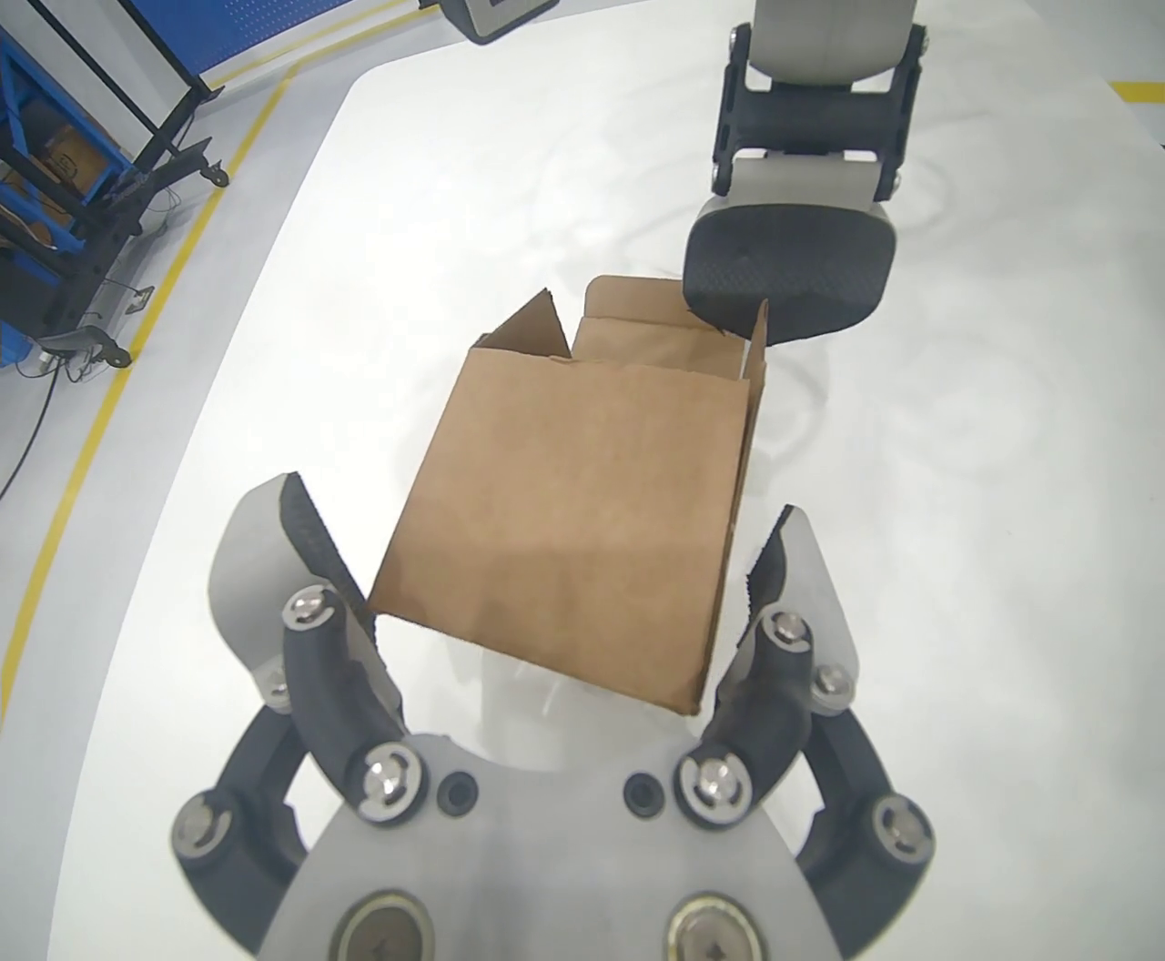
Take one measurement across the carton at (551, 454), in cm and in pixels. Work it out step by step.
Physical span ≈ 8.3 cm
Endpoints: (441, 417), (737, 517)
Apparent span = √((737 − 441)² + (517 − 417)²) = 312 px
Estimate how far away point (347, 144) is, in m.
0.361
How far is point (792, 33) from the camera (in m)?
0.099
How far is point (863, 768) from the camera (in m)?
0.069
